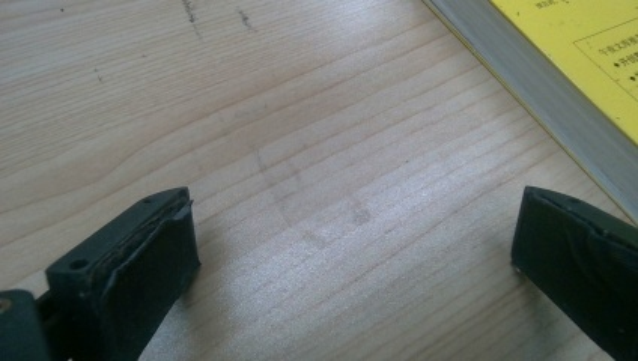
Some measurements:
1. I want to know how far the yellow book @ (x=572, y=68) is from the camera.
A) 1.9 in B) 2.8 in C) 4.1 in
C) 4.1 in
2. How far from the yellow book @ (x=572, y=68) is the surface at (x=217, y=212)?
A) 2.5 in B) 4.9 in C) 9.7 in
B) 4.9 in
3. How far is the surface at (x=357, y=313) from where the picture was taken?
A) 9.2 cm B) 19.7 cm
A) 9.2 cm
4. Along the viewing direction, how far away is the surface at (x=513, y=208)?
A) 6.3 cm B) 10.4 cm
B) 10.4 cm
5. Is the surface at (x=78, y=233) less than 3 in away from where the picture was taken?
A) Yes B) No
B) No
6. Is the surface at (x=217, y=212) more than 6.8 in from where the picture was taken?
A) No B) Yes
A) No
